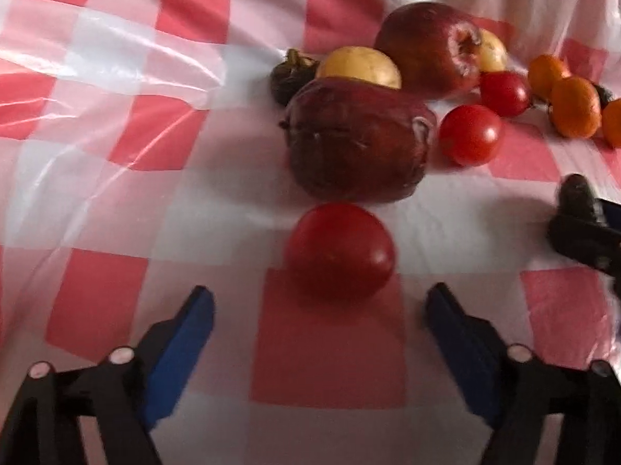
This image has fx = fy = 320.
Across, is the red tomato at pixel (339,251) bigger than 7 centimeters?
No

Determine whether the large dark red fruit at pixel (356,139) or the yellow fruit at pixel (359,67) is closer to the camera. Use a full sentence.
For the large dark red fruit at pixel (356,139) versus the yellow fruit at pixel (359,67), closer to the camera is the large dark red fruit.

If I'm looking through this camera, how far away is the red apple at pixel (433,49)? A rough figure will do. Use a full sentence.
The distance from the camera to the red apple at pixel (433,49) is 15 centimeters.

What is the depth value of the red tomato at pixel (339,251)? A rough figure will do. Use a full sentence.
Along the camera's viewing axis, the red tomato at pixel (339,251) is 10 centimeters out.

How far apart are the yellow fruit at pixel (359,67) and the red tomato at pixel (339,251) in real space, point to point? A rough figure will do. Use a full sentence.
The yellow fruit at pixel (359,67) and the red tomato at pixel (339,251) sit about 10 centimeters from each other.

